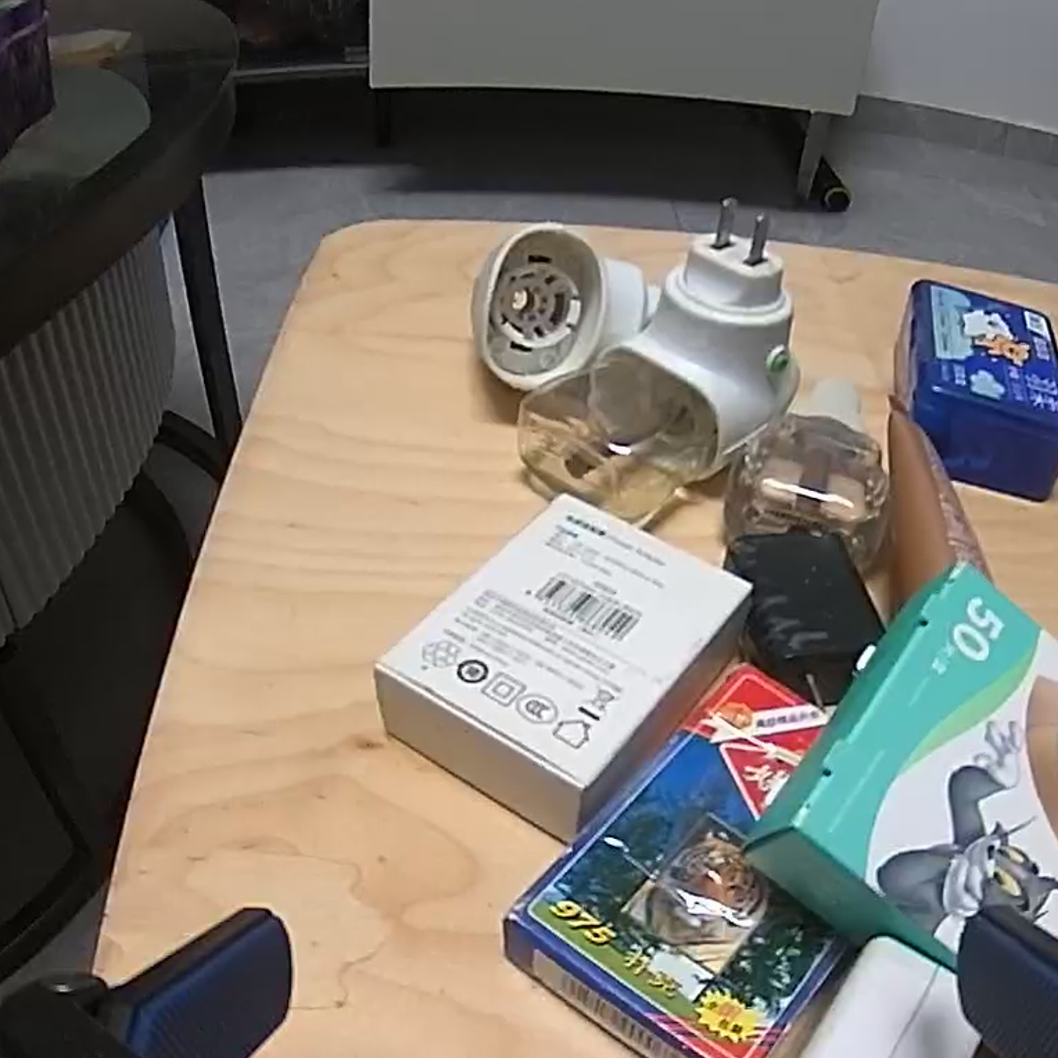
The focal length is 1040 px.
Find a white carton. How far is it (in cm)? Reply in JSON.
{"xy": [563, 657], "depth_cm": 23.1}
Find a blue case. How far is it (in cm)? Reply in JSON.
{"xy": [986, 390], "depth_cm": 31.5}
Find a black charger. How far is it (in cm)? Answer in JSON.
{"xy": [802, 605], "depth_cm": 25.7}
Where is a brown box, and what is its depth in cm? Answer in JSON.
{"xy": [928, 509], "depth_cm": 26.5}
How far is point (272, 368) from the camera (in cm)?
33.7
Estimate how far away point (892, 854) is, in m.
0.17
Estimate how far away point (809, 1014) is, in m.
0.20
